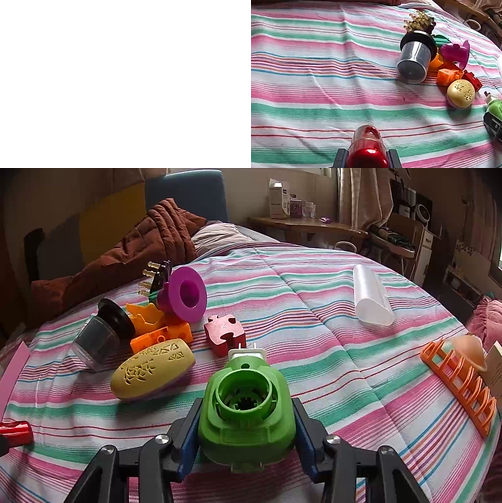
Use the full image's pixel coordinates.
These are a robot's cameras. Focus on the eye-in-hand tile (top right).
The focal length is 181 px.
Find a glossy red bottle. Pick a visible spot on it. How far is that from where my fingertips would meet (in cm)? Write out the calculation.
Where the fingertips would meet: pixel (365, 154), depth ~ 13.1 cm
Glossy red bottle: pixel (367, 160), depth ~ 9.5 cm
Forward = object depth - fingertip depth = 9.5 - 13.1 = -3.6 cm
Right of the fingertips ~ 0.1 cm
Down from the fingertips ~ -0.6 cm
Distance = sqrt(forward**2 + right**2 + down**2) = sqrt((-3.6)**2 + 0.1**2 + (-0.6)**2) = 3.7 cm
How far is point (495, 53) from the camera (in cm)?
48.1
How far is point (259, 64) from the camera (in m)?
0.180
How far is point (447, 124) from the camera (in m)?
0.211
